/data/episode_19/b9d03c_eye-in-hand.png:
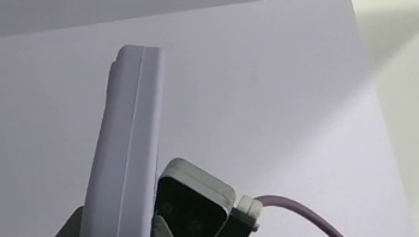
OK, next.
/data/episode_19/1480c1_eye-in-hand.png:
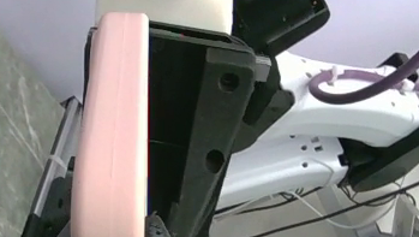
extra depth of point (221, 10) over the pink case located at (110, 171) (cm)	12.4
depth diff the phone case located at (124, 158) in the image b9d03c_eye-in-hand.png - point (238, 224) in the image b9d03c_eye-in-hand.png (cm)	-18.8
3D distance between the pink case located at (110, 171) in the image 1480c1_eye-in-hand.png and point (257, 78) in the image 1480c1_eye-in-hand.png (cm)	14.2
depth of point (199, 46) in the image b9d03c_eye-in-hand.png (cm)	99.6
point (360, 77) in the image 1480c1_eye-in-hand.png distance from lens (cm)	45.6
